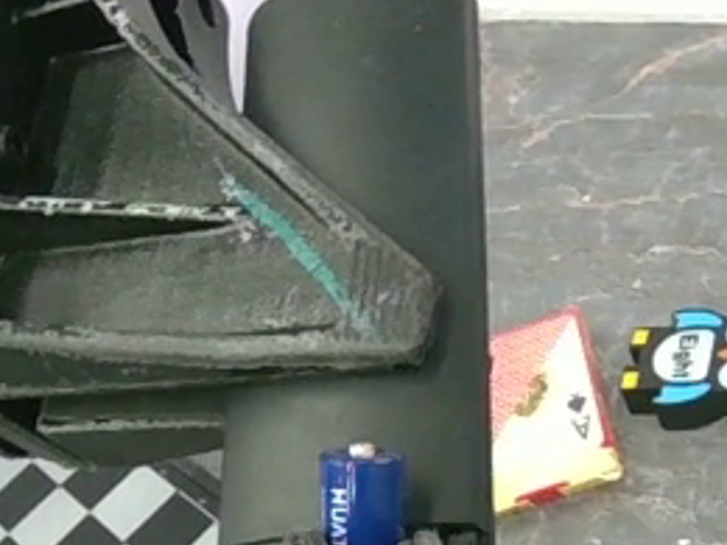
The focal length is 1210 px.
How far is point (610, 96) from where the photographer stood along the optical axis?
0.702 meters

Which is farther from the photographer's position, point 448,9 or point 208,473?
point 208,473

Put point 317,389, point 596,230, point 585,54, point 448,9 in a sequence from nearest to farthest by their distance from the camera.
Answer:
1. point 317,389
2. point 448,9
3. point 596,230
4. point 585,54

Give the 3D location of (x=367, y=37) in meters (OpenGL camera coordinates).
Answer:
(0.001, 0.036, -0.192)

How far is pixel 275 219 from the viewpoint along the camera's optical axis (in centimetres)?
17.8

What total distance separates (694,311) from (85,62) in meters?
0.372

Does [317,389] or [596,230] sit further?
[596,230]

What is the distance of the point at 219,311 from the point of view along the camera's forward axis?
0.175m

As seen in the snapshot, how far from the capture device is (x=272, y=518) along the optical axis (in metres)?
0.162

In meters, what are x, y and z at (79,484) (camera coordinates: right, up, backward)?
(-0.144, -0.109, -0.611)

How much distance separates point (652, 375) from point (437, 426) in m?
0.363

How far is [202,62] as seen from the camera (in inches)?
9.11

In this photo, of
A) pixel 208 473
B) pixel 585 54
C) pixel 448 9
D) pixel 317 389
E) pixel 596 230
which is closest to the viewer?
pixel 317 389

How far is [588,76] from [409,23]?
1.819ft

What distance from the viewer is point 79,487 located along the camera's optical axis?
0.611 metres

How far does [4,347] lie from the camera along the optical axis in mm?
172

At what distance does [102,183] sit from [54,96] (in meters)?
0.021

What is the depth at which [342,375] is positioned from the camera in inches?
6.60

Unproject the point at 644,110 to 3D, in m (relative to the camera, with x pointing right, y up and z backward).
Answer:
(0.155, 0.088, -0.679)

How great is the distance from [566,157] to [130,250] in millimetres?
518

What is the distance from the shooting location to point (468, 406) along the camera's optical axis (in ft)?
0.535

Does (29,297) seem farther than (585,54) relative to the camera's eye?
No

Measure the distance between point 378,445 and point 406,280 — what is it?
0.023 m
